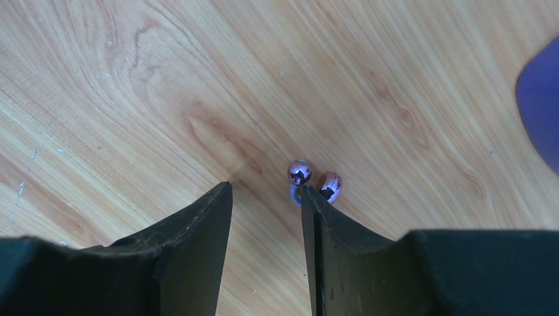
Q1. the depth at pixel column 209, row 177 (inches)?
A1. ~6in

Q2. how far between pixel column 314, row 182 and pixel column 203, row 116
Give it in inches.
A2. ~3in

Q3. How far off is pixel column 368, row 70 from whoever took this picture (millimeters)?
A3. ~138mm

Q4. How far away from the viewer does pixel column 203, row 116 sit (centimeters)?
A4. ~14cm

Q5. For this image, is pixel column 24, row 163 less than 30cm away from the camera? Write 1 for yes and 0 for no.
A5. 1

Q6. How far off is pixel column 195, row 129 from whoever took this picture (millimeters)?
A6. ~143mm

